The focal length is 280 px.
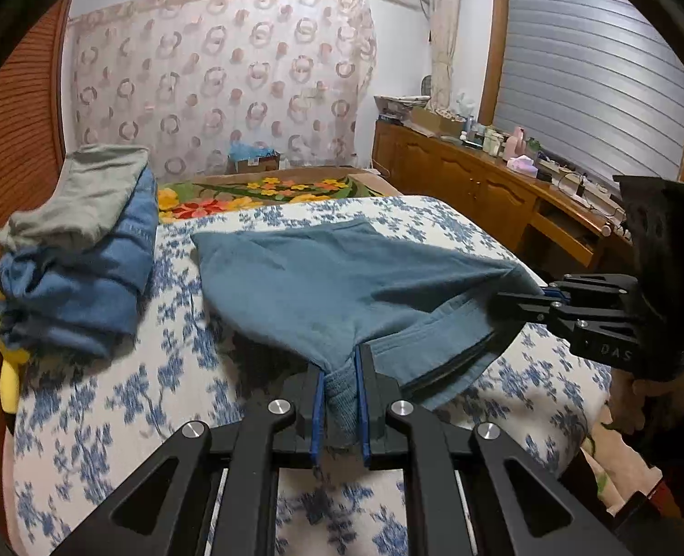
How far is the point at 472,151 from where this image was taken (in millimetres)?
1435

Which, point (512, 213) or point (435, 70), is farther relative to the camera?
point (435, 70)

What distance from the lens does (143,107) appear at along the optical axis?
1267 millimetres

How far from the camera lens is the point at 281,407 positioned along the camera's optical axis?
0.074 m

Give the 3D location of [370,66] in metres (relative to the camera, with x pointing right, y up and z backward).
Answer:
(0.215, 1.594, -1.696)

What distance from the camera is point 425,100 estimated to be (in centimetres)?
175.8

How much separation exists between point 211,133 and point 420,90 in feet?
5.551

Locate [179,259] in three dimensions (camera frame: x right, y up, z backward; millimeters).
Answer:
(-196, 23, -303)

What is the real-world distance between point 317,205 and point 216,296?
29.0 centimetres

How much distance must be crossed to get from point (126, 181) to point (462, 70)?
2.244 metres

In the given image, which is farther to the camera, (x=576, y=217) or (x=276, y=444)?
(x=576, y=217)

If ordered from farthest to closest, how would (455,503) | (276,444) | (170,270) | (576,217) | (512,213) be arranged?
(512,213)
(576,217)
(170,270)
(276,444)
(455,503)

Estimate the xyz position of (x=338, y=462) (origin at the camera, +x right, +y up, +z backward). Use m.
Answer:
(-0.002, -0.119, -0.157)

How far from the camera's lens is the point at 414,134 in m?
1.694

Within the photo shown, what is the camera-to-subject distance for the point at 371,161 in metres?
2.192

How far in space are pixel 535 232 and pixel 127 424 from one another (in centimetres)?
156.1

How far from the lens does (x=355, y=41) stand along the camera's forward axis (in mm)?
1537

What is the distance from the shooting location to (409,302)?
0.629 ft

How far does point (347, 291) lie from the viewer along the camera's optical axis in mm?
204

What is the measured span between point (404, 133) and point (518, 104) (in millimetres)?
855

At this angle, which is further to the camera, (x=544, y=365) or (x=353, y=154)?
(x=353, y=154)

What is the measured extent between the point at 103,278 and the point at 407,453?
0.852 feet

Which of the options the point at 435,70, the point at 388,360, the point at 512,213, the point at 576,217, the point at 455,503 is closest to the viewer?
the point at 455,503
